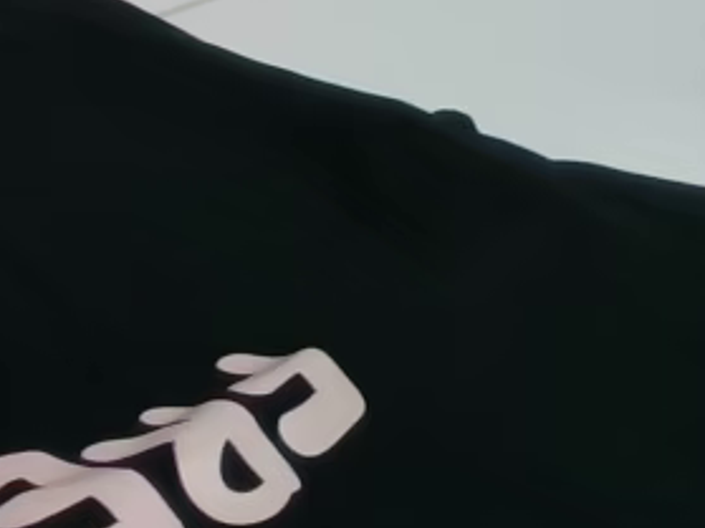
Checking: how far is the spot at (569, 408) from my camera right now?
406 millimeters
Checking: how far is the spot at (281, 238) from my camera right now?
464 millimeters
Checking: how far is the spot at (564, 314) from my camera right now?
446 millimeters
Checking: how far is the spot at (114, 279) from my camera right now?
429 millimeters
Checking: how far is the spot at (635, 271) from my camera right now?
470 millimeters
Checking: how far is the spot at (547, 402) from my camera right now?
407 millimeters
